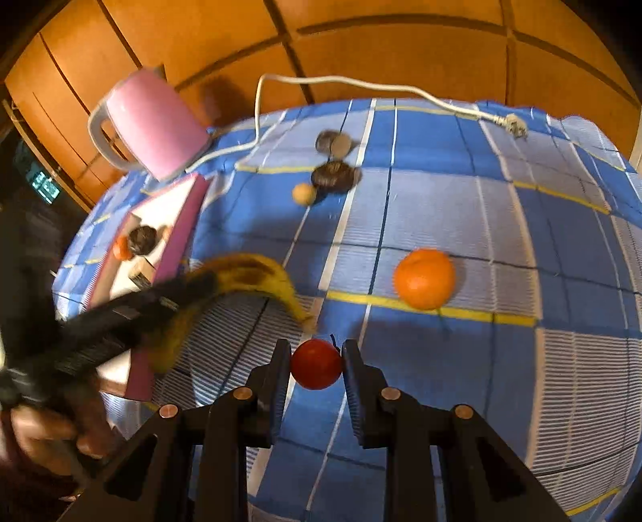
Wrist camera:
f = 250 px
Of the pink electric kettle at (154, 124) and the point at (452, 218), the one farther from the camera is the pink electric kettle at (154, 124).
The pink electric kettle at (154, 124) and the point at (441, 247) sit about 0.48 m from each other.
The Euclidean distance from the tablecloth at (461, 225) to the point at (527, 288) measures 0.08 m.
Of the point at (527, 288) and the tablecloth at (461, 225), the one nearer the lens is the point at (527, 288).
